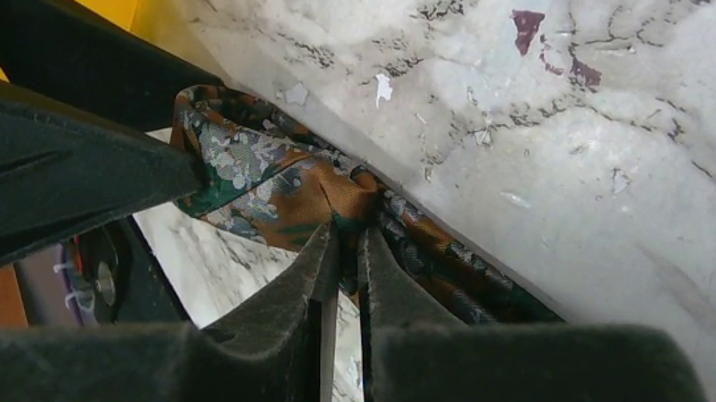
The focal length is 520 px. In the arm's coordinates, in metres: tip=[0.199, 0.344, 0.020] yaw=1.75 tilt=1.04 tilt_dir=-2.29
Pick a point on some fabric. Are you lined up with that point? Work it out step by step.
Fabric: pixel (278, 181)
Going straight down, the gripper lands at: (377, 231)
Offset right in the image ≈ -0.014 m
Offset up in the image ≈ 0.016 m
Image right, in the arm's axes = (cos(yaw), sin(yaw)) = (cos(1.75), sin(1.75)) = (-0.178, 0.984)
Image up, in the arm's axes = (-sin(yaw), cos(yaw)) = (-0.984, -0.178)
Move = offset right · image right + offset up · image up = -0.014 · (-0.178, 0.984) + 0.016 · (-0.984, -0.178) = (-0.013, -0.017) m
Target = tip + move = (0.199, 0.344) + (-0.013, -0.017) = (0.186, 0.327) m
Length of the move = √((-0.013)² + (-0.017)²) = 0.021 m
Lined up (within 0.02 m)? 0.021 ≥ 0.02, so no
